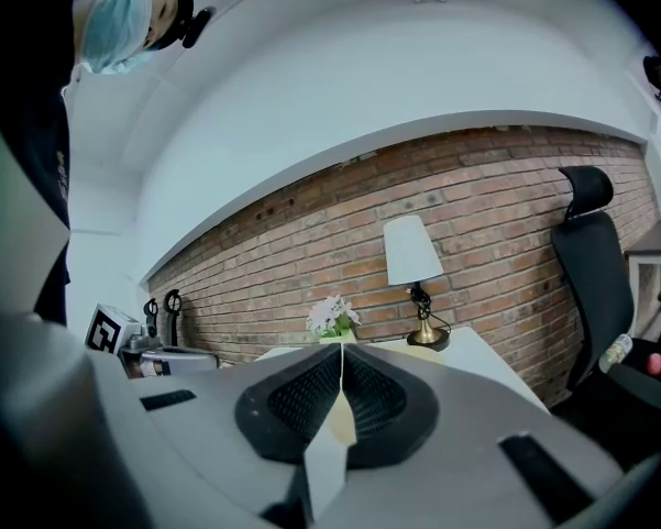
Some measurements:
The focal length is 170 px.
**What's the depth of the point at (x=227, y=220) in this frame?**
0.880 meters

**How far from the point at (x=447, y=300) is the point at (x=349, y=228)?**
0.438 meters

**depth check: the point at (x=215, y=275) vs the point at (x=447, y=300), which is farther**
the point at (x=215, y=275)

**Seen from the camera, which is farther off, the point at (x=304, y=166) or the point at (x=276, y=255)?**
the point at (x=276, y=255)

**The point at (x=349, y=228) is how far from the camera?**
0.615 meters

**For the log: distance between the point at (x=304, y=166) and the point at (x=227, y=220)?**
0.606 meters

**Please tell me the depth of the point at (x=323, y=266) as seen from the camera.**
0.652 meters

**how far between the point at (x=276, y=255) and the point at (x=323, y=266)**
0.240 meters

